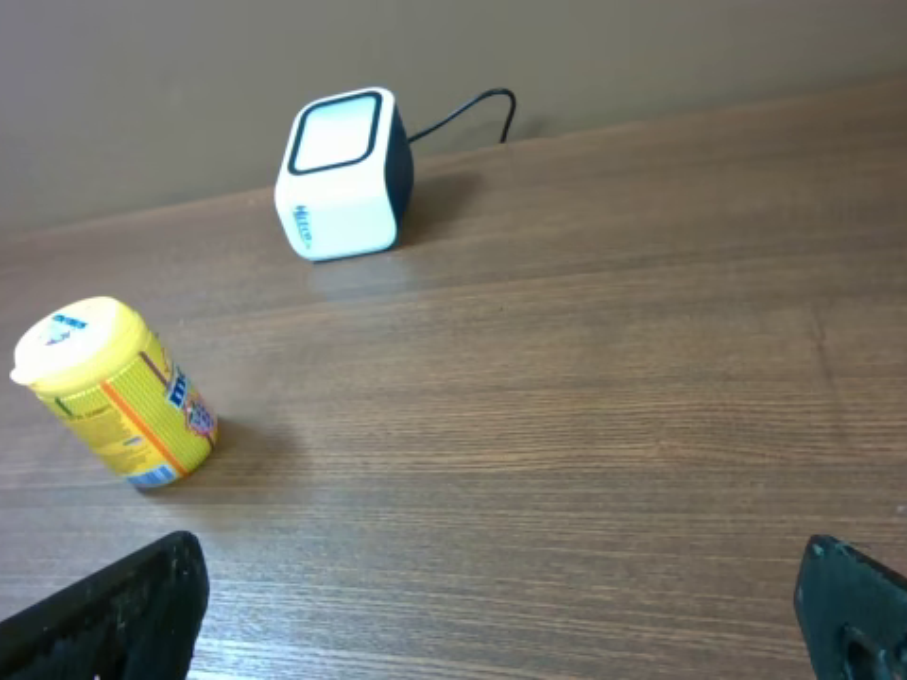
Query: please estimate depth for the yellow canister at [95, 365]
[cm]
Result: 27.5 centimeters
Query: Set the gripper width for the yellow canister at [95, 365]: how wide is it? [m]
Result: 0.060 meters
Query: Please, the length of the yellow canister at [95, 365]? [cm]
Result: 10.1 centimeters
